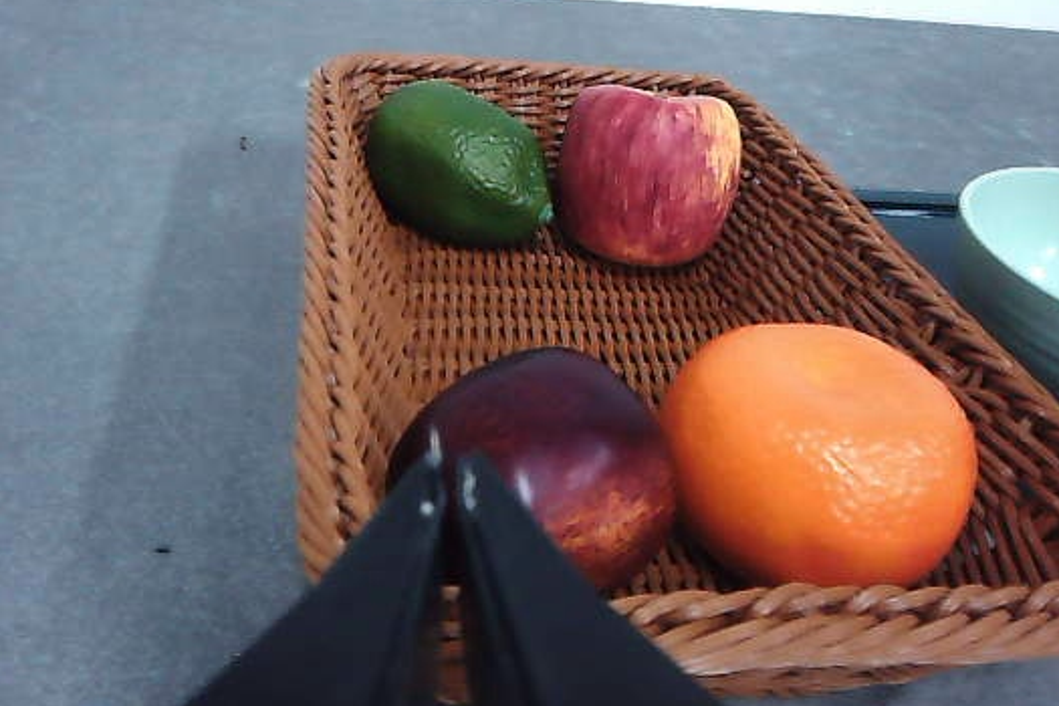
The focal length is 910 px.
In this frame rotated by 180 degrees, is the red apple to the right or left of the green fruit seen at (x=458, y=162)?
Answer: left
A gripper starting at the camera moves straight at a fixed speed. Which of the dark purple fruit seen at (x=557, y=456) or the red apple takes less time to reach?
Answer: the dark purple fruit
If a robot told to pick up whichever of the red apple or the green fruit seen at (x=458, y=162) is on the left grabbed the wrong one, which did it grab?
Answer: the red apple
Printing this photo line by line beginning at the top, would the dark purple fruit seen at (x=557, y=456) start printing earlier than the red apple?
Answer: no
